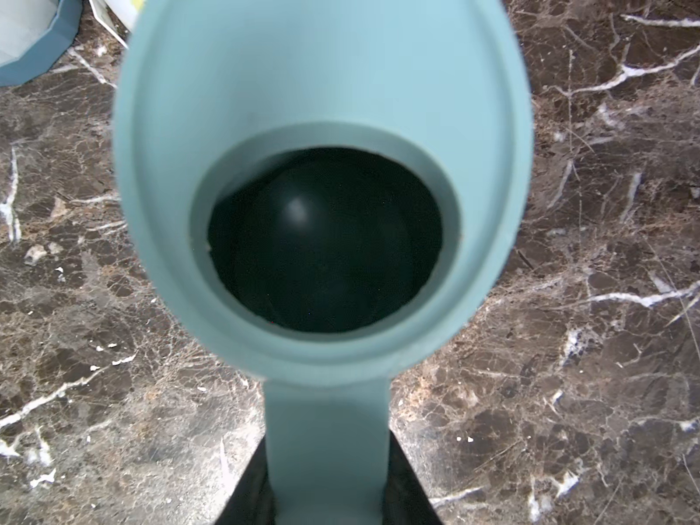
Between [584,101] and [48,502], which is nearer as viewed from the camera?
[48,502]

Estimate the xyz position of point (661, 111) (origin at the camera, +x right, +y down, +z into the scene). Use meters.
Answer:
(0.248, -0.113, 0.263)

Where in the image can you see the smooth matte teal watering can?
(317, 92)

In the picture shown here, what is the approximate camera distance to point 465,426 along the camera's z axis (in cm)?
21.6

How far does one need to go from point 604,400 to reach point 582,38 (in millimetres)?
269

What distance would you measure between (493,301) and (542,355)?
0.164 ft

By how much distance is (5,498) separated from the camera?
181 millimetres

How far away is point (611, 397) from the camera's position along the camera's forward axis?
229 millimetres

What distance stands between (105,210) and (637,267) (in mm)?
409

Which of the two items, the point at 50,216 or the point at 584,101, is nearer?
the point at 50,216

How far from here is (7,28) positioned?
0.628 feet

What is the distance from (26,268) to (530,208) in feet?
1.275

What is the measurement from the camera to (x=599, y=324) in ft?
0.773

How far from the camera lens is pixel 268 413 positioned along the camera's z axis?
6.4 cm

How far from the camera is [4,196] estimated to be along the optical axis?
0.676 feet

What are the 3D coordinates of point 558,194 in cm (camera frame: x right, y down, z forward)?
(16.0, -4.9, 24.6)

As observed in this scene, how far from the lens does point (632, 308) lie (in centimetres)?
24.0

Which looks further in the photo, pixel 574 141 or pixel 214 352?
pixel 574 141
